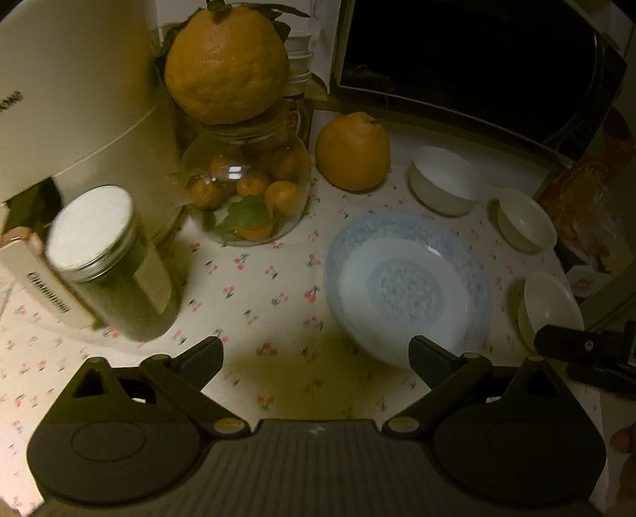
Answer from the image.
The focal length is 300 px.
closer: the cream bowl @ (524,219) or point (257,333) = point (257,333)
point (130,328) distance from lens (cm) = 20.2
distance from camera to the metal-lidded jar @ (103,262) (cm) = 14.1
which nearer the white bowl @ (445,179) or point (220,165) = point (220,165)
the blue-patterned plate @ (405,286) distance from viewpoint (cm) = 28.5
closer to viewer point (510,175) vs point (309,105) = point (309,105)
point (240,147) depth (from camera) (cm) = 23.0
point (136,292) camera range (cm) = 17.8
